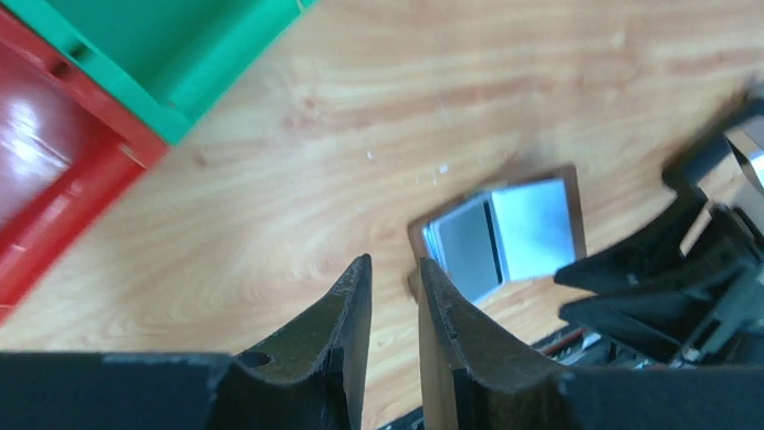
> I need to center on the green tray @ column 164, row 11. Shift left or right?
left
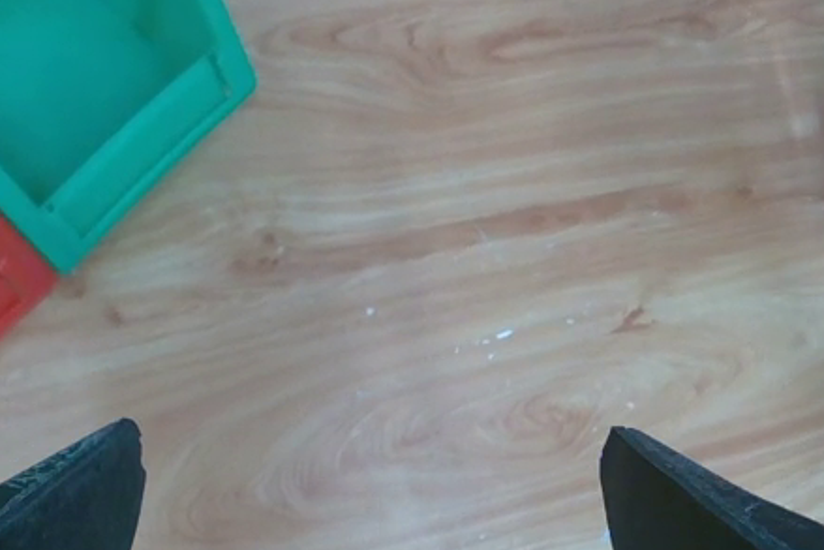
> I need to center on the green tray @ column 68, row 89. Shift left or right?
left
